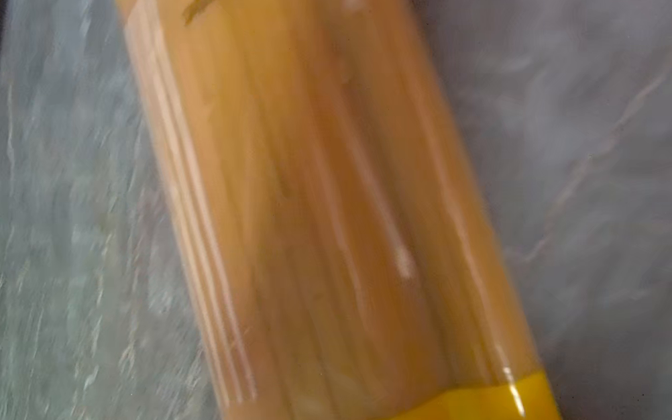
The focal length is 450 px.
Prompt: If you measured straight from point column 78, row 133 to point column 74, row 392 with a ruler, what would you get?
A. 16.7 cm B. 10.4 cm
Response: B.

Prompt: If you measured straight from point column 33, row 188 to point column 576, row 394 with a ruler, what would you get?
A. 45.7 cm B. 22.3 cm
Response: B.

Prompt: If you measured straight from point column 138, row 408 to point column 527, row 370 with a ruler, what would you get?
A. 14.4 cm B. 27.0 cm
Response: A.

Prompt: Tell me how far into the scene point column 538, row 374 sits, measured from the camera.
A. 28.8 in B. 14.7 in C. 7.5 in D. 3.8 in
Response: D.

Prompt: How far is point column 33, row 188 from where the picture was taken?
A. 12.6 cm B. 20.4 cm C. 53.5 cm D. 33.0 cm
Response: B.

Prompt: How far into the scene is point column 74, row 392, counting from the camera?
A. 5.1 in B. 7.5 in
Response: B.

